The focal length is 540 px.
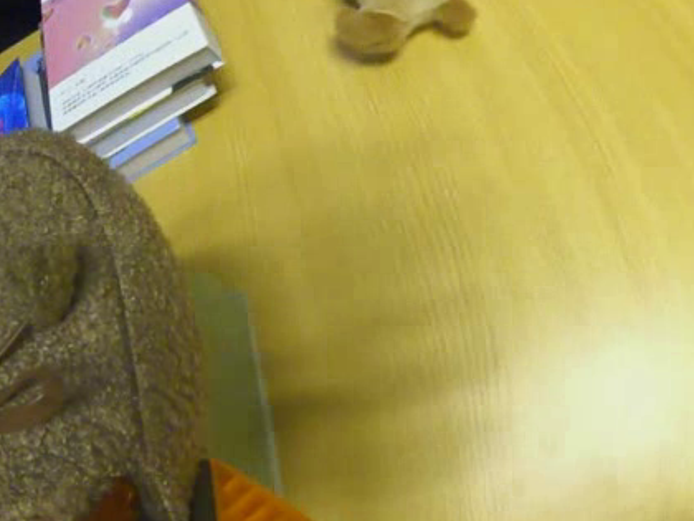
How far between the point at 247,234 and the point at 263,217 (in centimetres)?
2.1

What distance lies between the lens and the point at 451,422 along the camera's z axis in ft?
1.16

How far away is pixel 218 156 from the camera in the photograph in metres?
0.47

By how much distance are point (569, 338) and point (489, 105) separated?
205 millimetres

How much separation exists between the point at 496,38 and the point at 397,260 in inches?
9.10

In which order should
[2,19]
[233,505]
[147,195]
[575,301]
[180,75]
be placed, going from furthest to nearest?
1. [2,19]
2. [147,195]
3. [180,75]
4. [575,301]
5. [233,505]

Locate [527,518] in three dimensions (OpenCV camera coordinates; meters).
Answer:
(0.136, 0.193, 0.316)

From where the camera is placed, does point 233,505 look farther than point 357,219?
No

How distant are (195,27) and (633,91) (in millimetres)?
357

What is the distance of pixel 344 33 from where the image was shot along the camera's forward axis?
0.41 metres

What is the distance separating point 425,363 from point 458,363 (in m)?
0.02

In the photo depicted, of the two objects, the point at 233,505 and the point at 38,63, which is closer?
the point at 233,505

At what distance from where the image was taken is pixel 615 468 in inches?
12.13

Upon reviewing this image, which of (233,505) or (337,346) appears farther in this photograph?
(337,346)

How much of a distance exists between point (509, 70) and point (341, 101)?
5.82 inches

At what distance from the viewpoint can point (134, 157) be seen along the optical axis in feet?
1.52

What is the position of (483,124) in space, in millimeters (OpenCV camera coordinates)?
(110, -116, 401)

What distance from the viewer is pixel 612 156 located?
36.3 centimetres

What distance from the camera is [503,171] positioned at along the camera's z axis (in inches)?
15.30

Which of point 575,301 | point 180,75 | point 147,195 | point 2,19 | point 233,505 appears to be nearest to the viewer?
point 233,505

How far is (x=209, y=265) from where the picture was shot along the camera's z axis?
0.44 metres

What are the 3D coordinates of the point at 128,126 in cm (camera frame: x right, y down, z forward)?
(-18.7, -13.7, 43.3)

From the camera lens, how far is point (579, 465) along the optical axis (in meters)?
0.32
